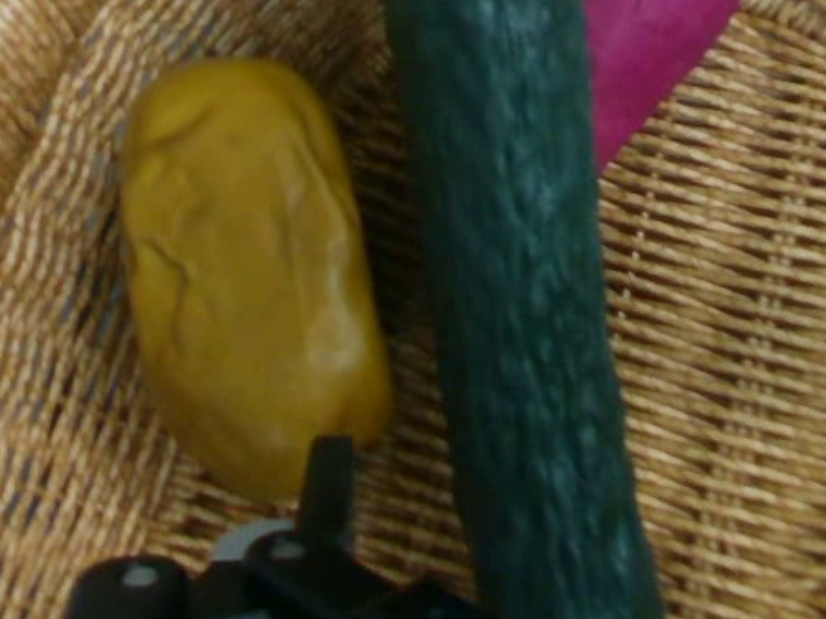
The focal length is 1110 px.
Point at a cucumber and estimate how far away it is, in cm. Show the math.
Position in the image: (513, 253)
Edge pixels: (425, 245), (599, 224)
Size in the image = sqrt((599 - 425)^2 + (245 - 224)^2) = 175 px
True size ≈ 3.2 cm
Depth = focal length * true size / size in the image = 1110 * 3.2 / 175 = 20.3 cm
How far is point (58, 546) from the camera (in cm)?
25.3
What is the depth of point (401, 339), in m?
0.264
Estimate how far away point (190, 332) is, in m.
0.221
